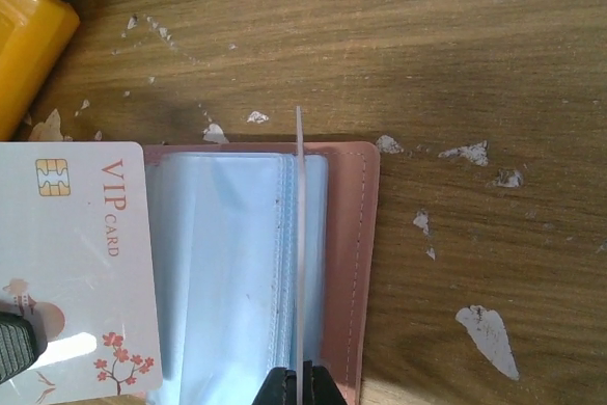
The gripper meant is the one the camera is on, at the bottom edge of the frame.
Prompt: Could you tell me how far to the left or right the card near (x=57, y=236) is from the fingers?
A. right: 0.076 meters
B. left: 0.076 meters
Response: B

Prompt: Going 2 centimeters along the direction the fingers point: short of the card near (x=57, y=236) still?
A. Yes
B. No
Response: A

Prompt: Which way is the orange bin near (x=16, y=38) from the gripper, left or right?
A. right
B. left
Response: B

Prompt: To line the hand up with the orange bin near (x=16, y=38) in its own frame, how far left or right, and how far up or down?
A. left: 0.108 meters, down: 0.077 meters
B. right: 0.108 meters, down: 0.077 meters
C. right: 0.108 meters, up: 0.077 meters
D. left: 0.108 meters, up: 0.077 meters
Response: D

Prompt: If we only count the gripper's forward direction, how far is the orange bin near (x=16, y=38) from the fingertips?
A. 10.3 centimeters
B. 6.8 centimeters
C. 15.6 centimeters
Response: A

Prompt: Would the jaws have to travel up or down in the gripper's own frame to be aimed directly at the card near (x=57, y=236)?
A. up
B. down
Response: A

